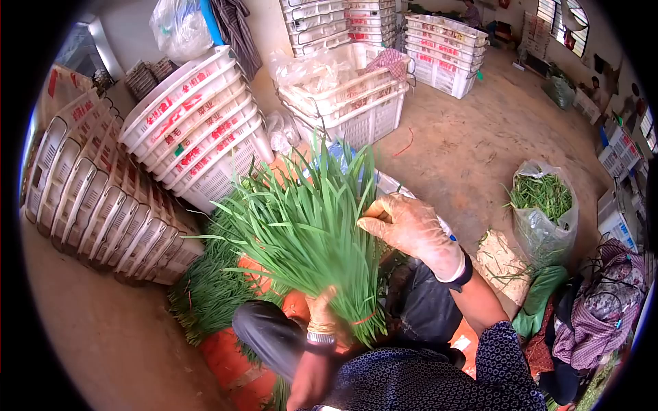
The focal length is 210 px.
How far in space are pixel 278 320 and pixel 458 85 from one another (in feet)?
6.200

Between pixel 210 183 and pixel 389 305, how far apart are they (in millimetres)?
1055

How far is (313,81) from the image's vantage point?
842mm

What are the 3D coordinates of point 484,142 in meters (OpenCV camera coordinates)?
(1.015, -0.450, 1.209)

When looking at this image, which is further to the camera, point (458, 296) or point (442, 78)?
point (442, 78)

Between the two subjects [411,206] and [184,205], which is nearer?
[411,206]

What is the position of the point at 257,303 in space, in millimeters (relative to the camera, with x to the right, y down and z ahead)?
(-236, 272, 511)

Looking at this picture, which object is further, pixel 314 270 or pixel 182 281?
pixel 182 281

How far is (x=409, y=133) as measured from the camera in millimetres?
1281

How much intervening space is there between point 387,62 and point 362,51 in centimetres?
33.2

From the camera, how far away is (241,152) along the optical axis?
3.357 feet

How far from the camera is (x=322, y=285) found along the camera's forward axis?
1.311 feet

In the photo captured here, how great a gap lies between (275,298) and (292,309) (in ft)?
0.342

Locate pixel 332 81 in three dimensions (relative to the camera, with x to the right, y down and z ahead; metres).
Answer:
(-0.042, -0.495, 0.734)

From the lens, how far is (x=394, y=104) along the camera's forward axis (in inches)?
43.27

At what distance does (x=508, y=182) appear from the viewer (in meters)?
1.080

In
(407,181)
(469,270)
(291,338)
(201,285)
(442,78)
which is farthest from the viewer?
(442,78)

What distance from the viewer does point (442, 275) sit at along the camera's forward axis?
0.279 meters

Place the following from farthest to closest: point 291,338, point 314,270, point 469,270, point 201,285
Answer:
point 201,285 > point 291,338 > point 314,270 > point 469,270

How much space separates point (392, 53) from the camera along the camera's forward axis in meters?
0.921

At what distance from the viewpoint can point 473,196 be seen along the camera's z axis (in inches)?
41.30

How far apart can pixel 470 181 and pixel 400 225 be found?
105.7 cm

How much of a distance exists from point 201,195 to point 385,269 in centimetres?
100.1
